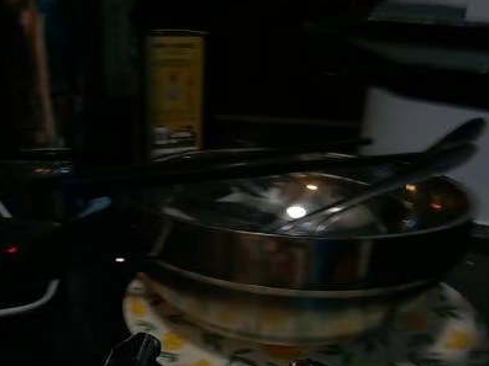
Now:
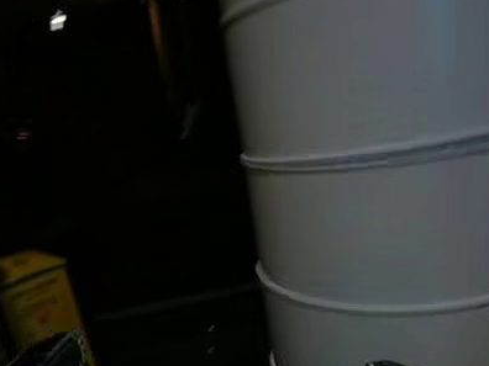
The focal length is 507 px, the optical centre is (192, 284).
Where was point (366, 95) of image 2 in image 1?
out of view
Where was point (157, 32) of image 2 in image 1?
out of view
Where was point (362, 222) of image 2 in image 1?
out of view
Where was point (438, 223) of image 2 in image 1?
out of view
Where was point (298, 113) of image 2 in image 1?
out of view
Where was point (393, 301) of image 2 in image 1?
out of view
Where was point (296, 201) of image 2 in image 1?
out of view
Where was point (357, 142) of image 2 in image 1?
out of view
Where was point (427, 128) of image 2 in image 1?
out of view
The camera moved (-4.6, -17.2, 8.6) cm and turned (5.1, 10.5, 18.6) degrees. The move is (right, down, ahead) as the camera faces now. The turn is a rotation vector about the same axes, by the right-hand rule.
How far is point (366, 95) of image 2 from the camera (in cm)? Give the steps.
In image 1: out of view, so can't triangulate
Depth ≈ 28.8 cm
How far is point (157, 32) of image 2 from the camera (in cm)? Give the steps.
In image 1: out of view, so can't triangulate
Depth ≈ 47.6 cm
